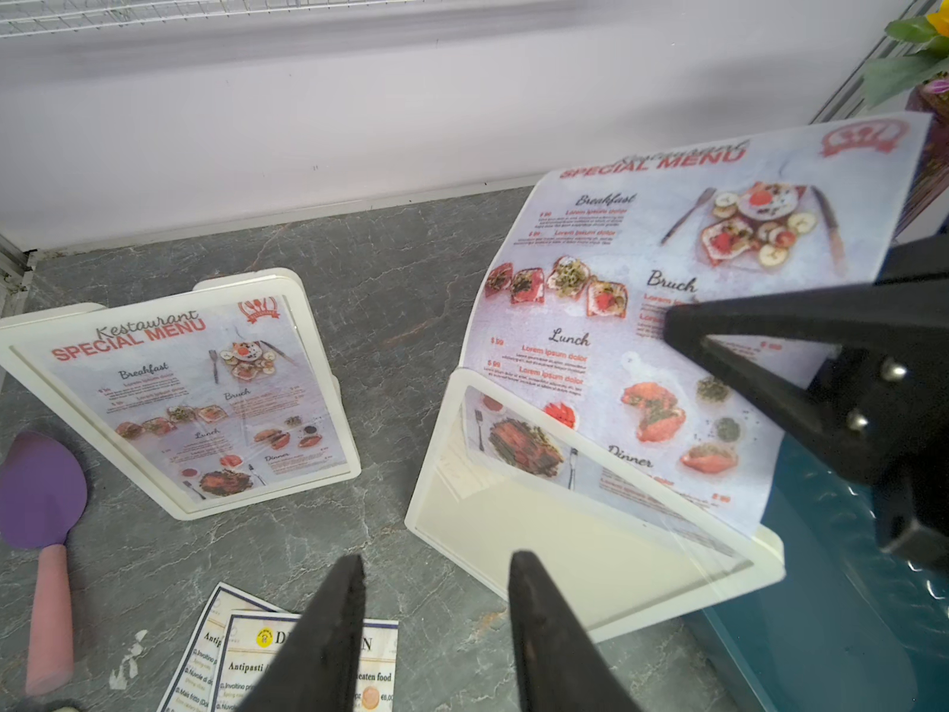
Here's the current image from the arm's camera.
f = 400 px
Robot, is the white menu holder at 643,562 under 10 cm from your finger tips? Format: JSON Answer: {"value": false}
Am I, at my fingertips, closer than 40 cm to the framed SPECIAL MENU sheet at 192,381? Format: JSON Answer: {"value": true}
